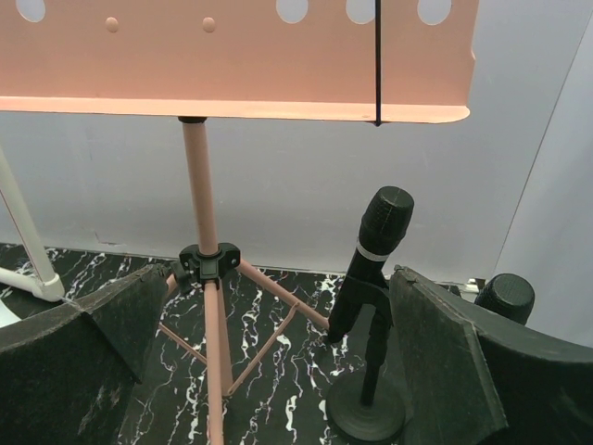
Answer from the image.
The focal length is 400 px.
I need to know whether the music stand near (195, 60) is less than 10 centimeters from the hand's fingertips. Return a boolean.
Answer: False
How far does the arm still need to advance before the fingertips are even with the black clamp near (206, 268)? A rough figure will do.
Answer: Still 14 centimeters.
Does the black clamp near (206, 268) lie on the left-hand or right-hand side of the gripper?
Answer: Left, I think.
